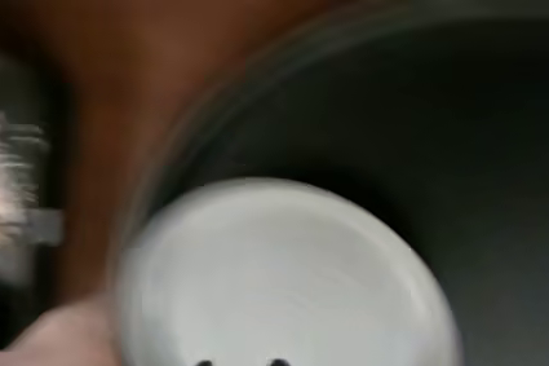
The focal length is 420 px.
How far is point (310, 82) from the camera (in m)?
0.21
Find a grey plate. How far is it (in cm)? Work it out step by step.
Location: (283, 285)
Opposite edges: (118, 288), (460, 343)
Size in pixels = sqrt((460 - 118)**2 + (343 - 288)**2) = 346 px
Physical size ~ 20.3 cm
Depth = focal length * physical size / size in pixels = 420 * 20.3 / 346 = 24.6 cm
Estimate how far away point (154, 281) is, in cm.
25.2
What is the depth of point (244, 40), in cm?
21.6
